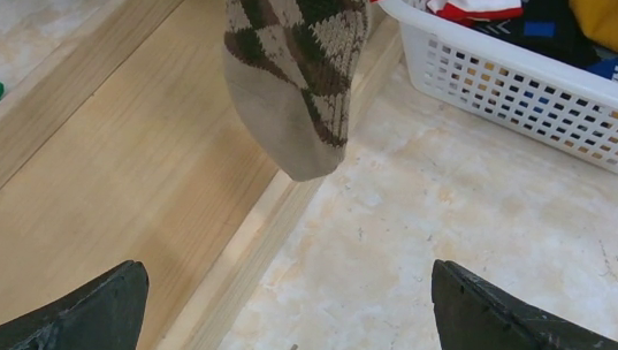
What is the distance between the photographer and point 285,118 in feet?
0.624

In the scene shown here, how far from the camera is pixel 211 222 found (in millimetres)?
364

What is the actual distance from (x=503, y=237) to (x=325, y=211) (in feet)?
0.424

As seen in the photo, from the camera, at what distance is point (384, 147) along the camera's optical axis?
40.5 centimetres

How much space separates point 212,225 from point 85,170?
11.8cm

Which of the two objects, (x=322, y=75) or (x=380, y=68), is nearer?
(x=322, y=75)

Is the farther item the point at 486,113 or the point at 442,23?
the point at 486,113

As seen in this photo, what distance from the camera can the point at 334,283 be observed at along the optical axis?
1.124ft

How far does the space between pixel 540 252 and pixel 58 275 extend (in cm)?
34.3

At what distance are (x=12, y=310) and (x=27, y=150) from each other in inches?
5.22

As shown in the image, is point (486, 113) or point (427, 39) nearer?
point (427, 39)

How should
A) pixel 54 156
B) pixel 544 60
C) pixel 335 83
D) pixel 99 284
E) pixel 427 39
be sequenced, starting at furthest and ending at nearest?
pixel 54 156
pixel 427 39
pixel 544 60
pixel 335 83
pixel 99 284

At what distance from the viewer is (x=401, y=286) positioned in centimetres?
34.0

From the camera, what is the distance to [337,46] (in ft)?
0.507

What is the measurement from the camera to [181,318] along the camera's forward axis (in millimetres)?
277

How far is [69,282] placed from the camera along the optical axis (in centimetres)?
33.9

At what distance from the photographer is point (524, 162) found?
0.393 meters

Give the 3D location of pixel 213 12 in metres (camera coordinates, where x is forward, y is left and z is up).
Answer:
(0.491, 0.094, 0.157)

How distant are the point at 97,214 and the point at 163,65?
157mm

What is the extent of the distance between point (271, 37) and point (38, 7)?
0.451m

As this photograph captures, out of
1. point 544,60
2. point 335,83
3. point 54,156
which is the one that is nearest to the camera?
point 335,83

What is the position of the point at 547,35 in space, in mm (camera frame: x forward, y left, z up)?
(416, -191, 112)

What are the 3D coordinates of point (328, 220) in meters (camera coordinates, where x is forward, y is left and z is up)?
(0.369, -0.014, -0.034)
